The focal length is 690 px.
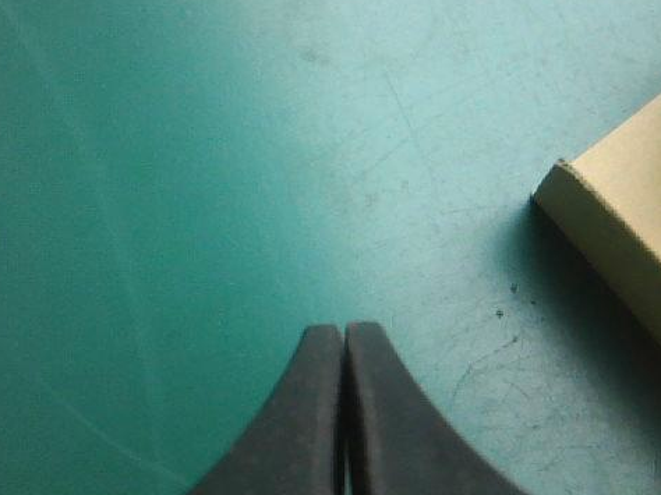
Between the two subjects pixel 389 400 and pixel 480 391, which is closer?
pixel 389 400

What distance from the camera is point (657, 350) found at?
0.310m

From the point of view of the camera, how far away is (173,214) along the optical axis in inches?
13.20

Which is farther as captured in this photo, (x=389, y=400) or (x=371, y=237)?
(x=371, y=237)

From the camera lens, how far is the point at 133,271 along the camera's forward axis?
332 millimetres

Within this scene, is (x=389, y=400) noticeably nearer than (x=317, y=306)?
Yes

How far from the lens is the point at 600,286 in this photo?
1.038 feet

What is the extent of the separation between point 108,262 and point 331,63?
147mm

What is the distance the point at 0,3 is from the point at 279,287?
214 millimetres

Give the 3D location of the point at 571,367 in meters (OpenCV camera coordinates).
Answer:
(0.107, 0.053, 0.312)

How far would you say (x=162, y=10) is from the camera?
353 mm

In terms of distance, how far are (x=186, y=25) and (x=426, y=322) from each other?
0.634ft

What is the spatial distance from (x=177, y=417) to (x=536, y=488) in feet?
0.522

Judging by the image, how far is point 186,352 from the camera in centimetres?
32.4

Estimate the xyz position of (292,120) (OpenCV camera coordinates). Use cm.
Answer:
(-1.9, -6.3, 33.9)

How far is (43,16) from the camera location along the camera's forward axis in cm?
35.7

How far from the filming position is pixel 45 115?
0.348 m

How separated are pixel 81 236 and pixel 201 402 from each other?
99 mm

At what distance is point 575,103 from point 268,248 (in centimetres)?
16.4

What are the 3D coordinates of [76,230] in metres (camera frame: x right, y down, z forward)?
(-0.123, -0.008, 0.338)

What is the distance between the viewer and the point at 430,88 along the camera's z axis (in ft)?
1.106
